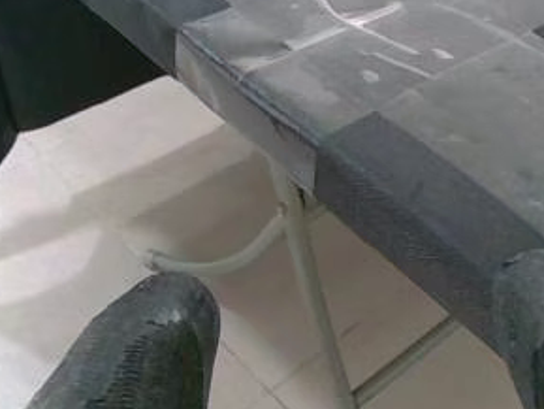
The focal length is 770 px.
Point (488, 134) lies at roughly 23.9 centimeters from the camera.
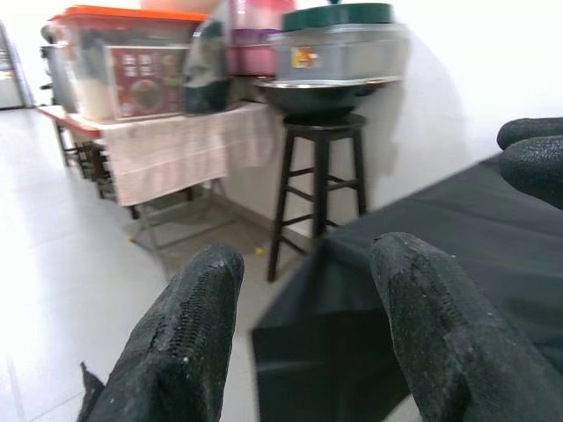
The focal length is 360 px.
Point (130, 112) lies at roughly 100.1 centimeters from the camera.
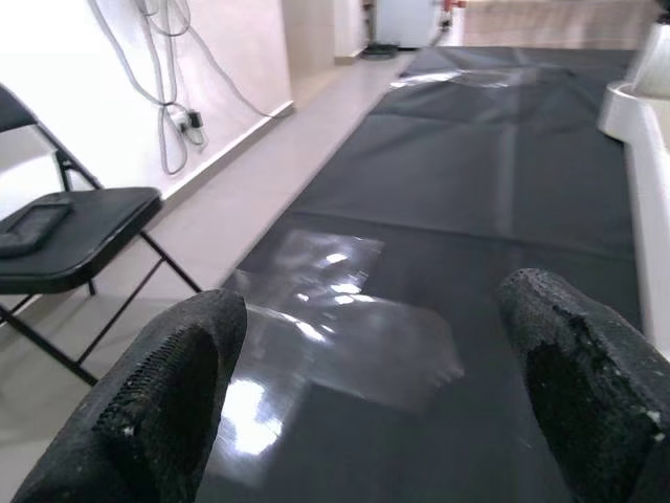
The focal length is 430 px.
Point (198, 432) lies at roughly 7.4 centimeters from the camera.
